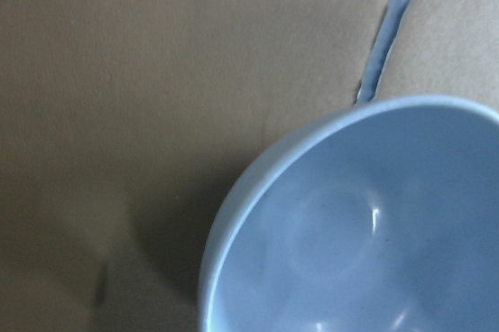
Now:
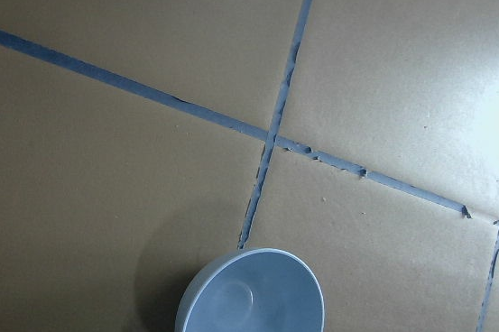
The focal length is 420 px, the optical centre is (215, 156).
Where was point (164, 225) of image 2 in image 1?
[187, 50]
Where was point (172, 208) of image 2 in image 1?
[206, 13]
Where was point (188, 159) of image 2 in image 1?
out of view
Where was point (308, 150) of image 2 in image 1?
out of view
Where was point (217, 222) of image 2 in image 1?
[309, 55]
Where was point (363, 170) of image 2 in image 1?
out of view
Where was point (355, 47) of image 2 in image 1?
out of view
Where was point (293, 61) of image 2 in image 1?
out of view
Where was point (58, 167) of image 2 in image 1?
out of view
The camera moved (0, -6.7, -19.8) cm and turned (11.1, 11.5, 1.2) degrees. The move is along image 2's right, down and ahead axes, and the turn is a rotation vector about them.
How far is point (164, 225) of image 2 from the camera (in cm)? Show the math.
Match in image 1: (187, 50)
Lens distortion: small
Without the rotation = (187, 50) rotated by (-11.1, -11.5, -1.2) degrees = (100, 133)
Disparity in y = 133 - 225 = -92 px
Pixels from centre = 133 - 156 = -23 px
Depth = (focal length * move down - pixels from centre * move ahead) / disparity = (420 * (-6.7) - (-23) * (-19.8)) / (-92) = (-2814 - 455.4) / (-92) = -3269.4 / (-92) = 35.5 cm
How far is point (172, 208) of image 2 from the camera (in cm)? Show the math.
Match in image 1: (206, 13)
Lens distortion: small
Without the rotation = (206, 13) rotated by (-11.1, -11.5, -1.2) degrees = (120, 98)
Disparity in y = 98 - 208 = -110 px
Pixels from centre = 98 - 156 = -58 px
Depth = (focal length * move down - pixels from centre * move ahead) / disparity = (420 * (-6.7) - (-58) * (-19.8)) / (-110) = (-2814 - 1148.4) / (-110) = -3962.4 / (-110) = 36.0 cm
